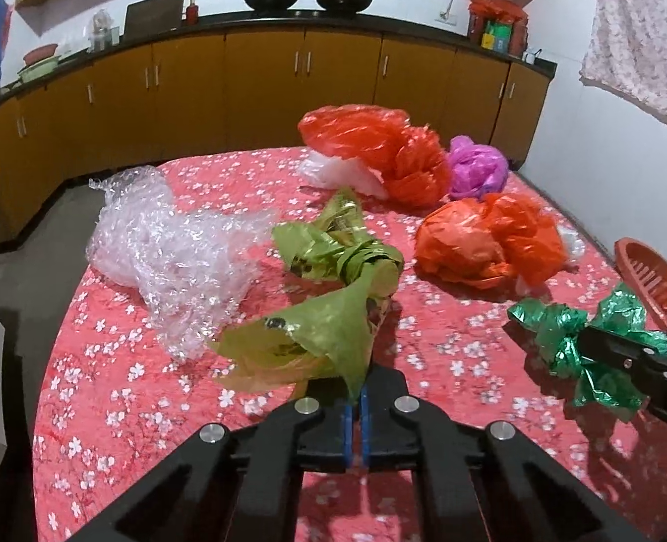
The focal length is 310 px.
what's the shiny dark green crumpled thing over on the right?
it's a plastic bag with a black gripper-like tool at it.
Is the point at x=165, y=170 at a shallower depth than the yellow-green bag located at x=304, y=337? Write 1 for yes and 0 for no.
0
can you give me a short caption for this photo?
a gripper reaches over a flowery cloth scattered with colorful crumpled plastic bags.
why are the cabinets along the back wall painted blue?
they're not blue, they're brown
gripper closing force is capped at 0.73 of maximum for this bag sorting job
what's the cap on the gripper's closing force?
it's capped at 0.73 of maximum.
What's the 3D distance the purple bag located at x=475, y=166 to the yellow-green bag located at x=304, y=337?
28.8 centimetres
Is the purple bag located at x=475, y=166 more remote from the camera than the dark green bag located at x=567, y=342? Write 1 for yes and 0 for no.
1
How much distance separates the camera from the red floral bedspread located at x=111, y=392?
13.3 centimetres
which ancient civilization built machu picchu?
the inca
